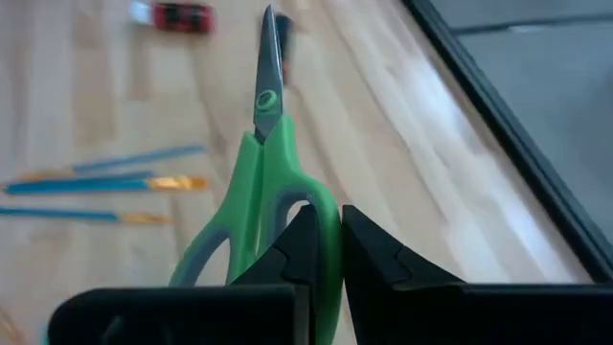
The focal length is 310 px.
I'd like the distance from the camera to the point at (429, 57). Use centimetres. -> ~46.5 centimetres.
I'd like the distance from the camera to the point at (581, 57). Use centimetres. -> ~204.8 centimetres.
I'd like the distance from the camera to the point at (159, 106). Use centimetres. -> ~36.0 centimetres.
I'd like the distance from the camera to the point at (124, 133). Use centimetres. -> ~33.8 centimetres.
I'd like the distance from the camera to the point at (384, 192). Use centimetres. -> ~34.9 centimetres.
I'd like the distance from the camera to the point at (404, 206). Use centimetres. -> ~34.4 centimetres.
